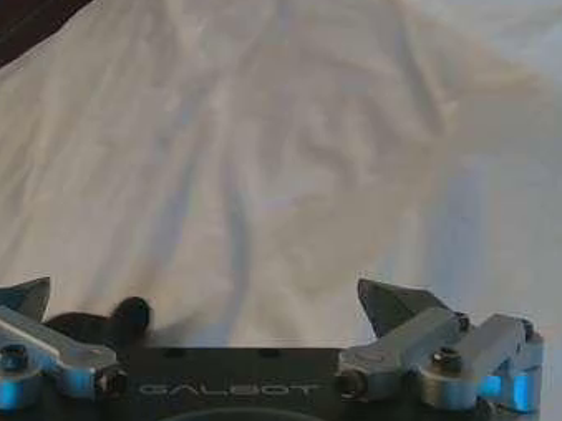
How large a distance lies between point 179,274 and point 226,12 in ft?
1.413

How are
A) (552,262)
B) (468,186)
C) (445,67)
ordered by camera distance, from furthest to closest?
(445,67)
(468,186)
(552,262)

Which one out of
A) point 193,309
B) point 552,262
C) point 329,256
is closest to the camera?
point 552,262

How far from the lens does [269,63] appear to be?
70.4 centimetres

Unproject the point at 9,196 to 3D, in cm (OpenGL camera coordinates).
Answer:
(-37.5, 1.7, -85.9)

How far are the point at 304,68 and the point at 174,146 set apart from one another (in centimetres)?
16.1

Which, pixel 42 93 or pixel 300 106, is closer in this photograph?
pixel 300 106

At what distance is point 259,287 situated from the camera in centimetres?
49.3

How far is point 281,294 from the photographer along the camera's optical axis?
18.68 inches

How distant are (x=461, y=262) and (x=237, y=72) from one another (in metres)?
0.407

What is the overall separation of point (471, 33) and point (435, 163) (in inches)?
6.54

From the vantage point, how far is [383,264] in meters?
0.416

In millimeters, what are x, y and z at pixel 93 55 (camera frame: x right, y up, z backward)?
(-332, 275, -1108)

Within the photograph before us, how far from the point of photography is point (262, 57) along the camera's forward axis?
0.721 metres

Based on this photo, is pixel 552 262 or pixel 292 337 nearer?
pixel 552 262

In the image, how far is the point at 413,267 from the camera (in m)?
0.404

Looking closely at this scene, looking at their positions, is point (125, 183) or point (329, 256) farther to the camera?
point (125, 183)

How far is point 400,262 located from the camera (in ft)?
1.347

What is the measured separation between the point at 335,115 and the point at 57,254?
32.4 centimetres

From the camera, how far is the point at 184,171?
653 mm

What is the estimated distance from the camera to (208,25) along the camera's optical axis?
853mm

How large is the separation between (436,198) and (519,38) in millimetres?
153

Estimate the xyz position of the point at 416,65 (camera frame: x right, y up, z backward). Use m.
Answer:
(0.119, 0.129, -0.592)
